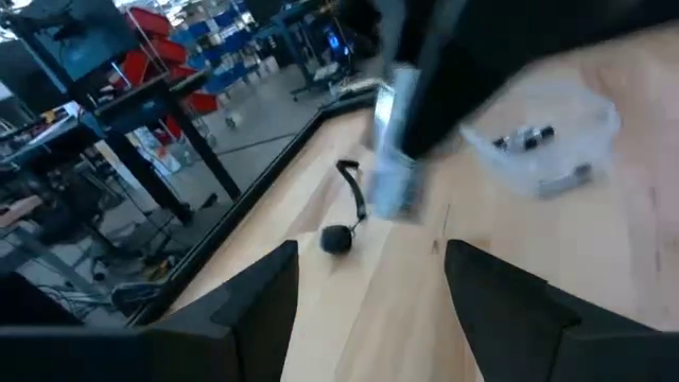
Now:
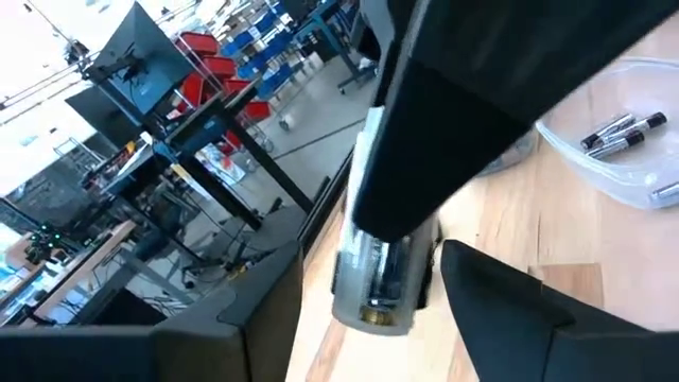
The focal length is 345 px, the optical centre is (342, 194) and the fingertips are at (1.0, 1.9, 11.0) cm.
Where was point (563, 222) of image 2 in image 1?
[464, 207]
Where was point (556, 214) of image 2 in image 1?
[462, 200]
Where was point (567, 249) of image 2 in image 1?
[466, 229]
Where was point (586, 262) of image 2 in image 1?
[480, 239]
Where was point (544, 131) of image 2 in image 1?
[468, 132]
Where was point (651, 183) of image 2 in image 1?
[539, 173]
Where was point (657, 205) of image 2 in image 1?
[540, 191]
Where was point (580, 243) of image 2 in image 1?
[478, 224]
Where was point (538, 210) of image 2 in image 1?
[448, 197]
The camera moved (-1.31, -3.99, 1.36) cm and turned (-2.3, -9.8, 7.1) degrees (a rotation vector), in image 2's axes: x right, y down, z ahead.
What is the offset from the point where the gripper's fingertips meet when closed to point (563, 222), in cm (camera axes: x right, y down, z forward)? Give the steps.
Same point in image 1: (464, 207)
Lens distortion: small
Corrected for the turn = (464, 207) rotated by (2.3, 9.8, -7.1) degrees = (535, 173)
Shift in y = 173 − 222 = -49 px
Pixels from centre = 173 − 194 = -21 px
Depth = (focal length × move down − pixels from centre × move ahead) ÷ shift = (345 × (-3.99) − (-21) × 1.36) ÷ (-49) = (-1376.55 − (-28.56)) ÷ (-49) = -1347.99 ÷ (-49) = 27.5 cm
Right of the camera ≈ 17.8 cm
Down from the camera ≈ 2.3 cm
From the fingertips = (right, down, depth) − fingertips = (17.8, 2.3, 27.5) − (1.0, 1.9, 11.0) = (16.8, 0.4, 16.5) cm
Between the fingers? no
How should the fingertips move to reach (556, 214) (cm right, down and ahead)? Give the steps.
Same point in image 1: (462, 200)
Lens distortion: small
Corrected for the turn = (462, 200) rotated by (2.3, 9.8, -7.1) degrees = (532, 166)
Shift in y = 166 − 214 = -48 px
Pixels from centre = 166 − 194 = -28 px
Depth = (focal length × move down − pixels from centre × move ahead) ÷ shift = (345 × (-3.99) − (-28) × 1.36) ÷ (-48) = (-1376.55 − (-38.08)) ÷ (-48) = -1338.47 ÷ (-48) = 27.9 cm
Right of the camera ≈ 17.5 cm
Down from the camera ≈ 1.7 cm
From the fingertips = (right, down, depth) − fingertips = (17.5, 1.7, 27.9) − (1.0, 1.9, 11.0) = (16.5, -0.2, 16.9) cm
Between the fingers? no
